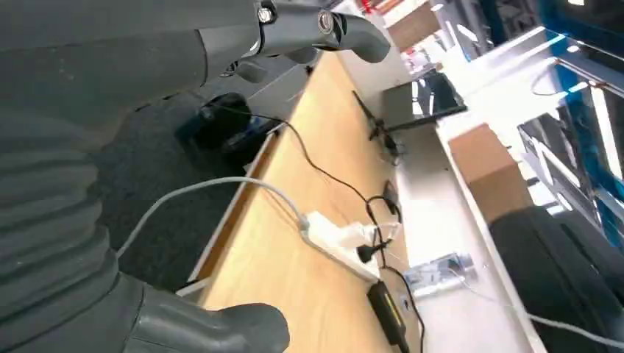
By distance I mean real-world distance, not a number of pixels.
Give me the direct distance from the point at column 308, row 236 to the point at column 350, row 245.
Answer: about 0.101 m
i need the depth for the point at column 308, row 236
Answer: about 0.523 m
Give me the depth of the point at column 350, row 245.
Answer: about 0.584 m
